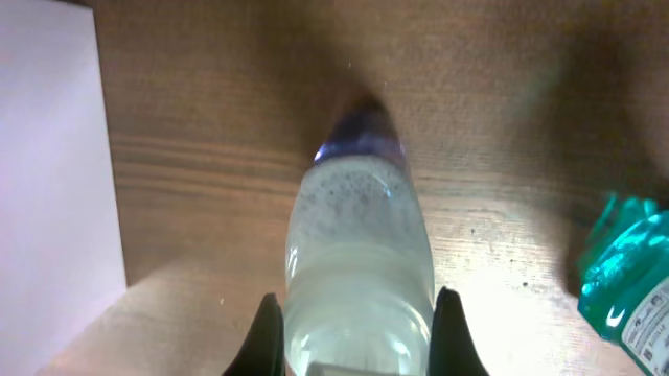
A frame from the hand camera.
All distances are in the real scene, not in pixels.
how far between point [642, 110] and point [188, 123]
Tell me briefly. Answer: Estimated: 25 cm.
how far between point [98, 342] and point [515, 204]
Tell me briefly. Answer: Estimated: 33 cm.
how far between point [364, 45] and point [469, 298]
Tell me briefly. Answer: Estimated: 17 cm.
